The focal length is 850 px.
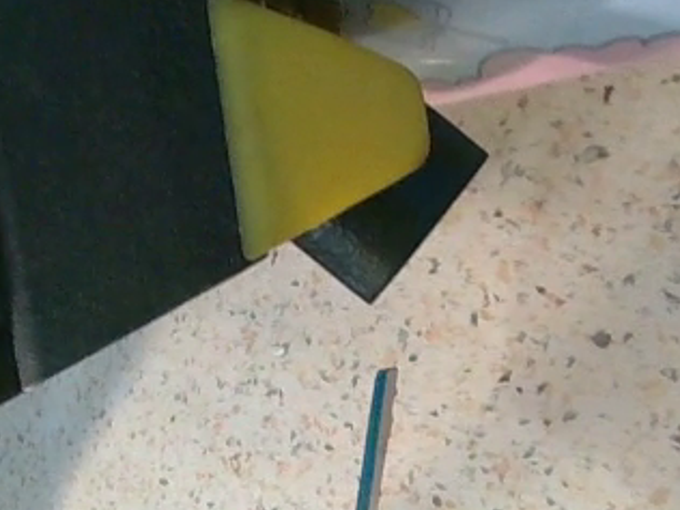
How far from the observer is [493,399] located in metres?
0.17

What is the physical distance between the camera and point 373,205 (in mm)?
141

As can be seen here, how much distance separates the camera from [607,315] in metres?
0.16

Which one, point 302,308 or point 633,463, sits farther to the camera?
point 302,308

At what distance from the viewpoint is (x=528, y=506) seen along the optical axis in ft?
0.54

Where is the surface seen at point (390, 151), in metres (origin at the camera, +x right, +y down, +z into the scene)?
(0.008, -0.015, 0.129)

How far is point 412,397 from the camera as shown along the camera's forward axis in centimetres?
19.1

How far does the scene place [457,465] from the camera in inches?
7.02

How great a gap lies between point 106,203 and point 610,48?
0.09 metres

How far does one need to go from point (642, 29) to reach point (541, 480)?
3.35 inches

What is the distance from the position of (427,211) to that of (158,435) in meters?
0.16

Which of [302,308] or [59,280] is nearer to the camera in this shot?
[59,280]

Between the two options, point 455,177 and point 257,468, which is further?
point 257,468

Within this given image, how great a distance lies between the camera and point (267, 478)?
0.22m

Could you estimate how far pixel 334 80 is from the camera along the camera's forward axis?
0.12m

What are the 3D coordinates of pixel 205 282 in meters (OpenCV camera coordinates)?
(-0.018, 0.004, 0.111)

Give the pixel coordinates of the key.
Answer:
(362, 493)

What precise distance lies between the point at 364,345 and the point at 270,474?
0.157 feet
